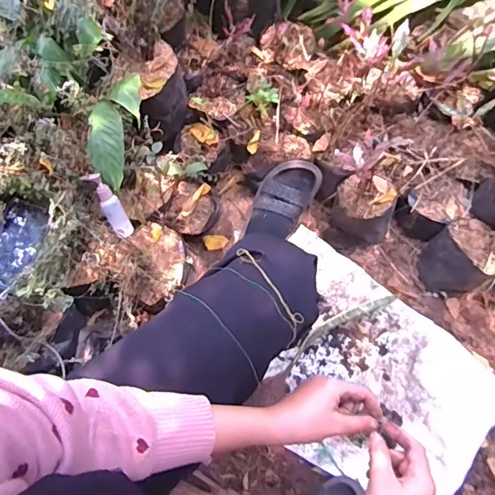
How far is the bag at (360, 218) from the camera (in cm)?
91.1
